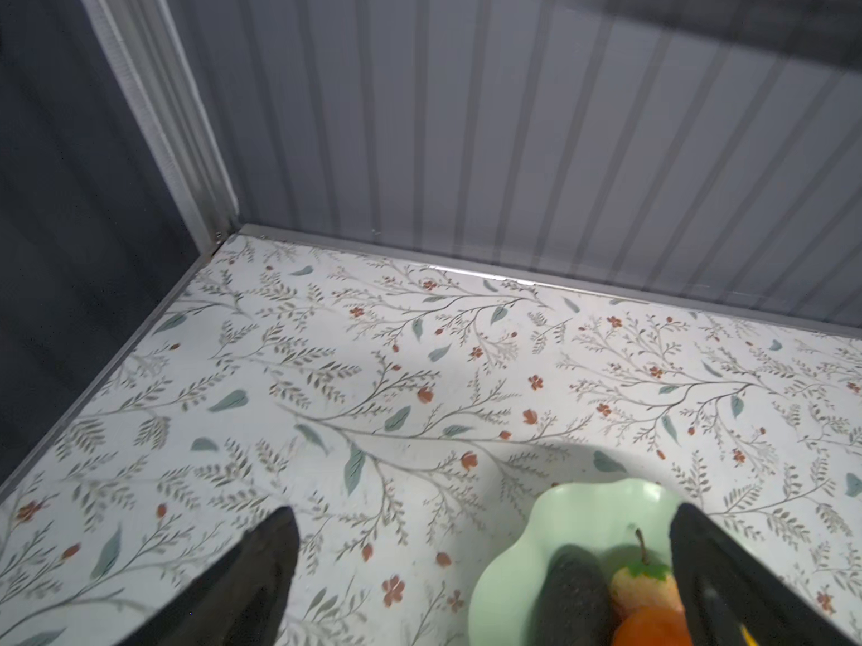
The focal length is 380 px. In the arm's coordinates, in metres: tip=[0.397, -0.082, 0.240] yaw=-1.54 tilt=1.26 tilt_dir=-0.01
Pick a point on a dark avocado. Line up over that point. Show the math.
Dark avocado: pixel (574, 619)
Going straight down, the gripper lands: below the picture
Offset right in the picture ≈ 0.084 m
Offset up in the picture ≈ 0.010 m
Picture right, in the arm's axes = (cos(yaw), sin(yaw)) = (cos(-1.54), sin(-1.54)) = (0.031, -1.000)
Picture up, in the arm's axes = (-sin(yaw), cos(yaw)) = (1.000, 0.031)
Move = offset right × picture right + offset up × picture up = 0.084 × (0.031, -1.000) + 0.010 × (1.000, 0.031) = (0.013, -0.084) m
New position = tip + move = (0.397, -0.082) + (0.013, -0.084) = (0.410, -0.166) m
Length of the move = √(0.013² + (-0.084)²) = 0.085 m
Already lined up (within 0.02 m)? 0.085 ≥ 0.02, so no
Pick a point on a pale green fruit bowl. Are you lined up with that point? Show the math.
Pale green fruit bowl: pixel (592, 516)
Going straight down, the gripper lands: below the picture
Offset right in the picture ≈ 0.104 m
Offset up in the picture ≈ 0.064 m
Picture right, in the arm's axes = (cos(yaw), sin(yaw)) = (cos(-1.54), sin(-1.54)) = (0.031, -1.000)
Picture up, in the arm's axes = (-sin(yaw), cos(yaw)) = (1.000, 0.031)
Move = offset right × picture right + offset up × picture up = 0.104 × (0.031, -1.000) + 0.064 × (1.000, 0.031) = (0.067, -0.102) m
New position = tip + move = (0.397, -0.082) + (0.067, -0.102) = (0.464, -0.184) m
Length of the move = √(0.067² + (-0.102)²) = 0.122 m
Lined up (within 0.02 m)? 0.122 ≥ 0.02, so no
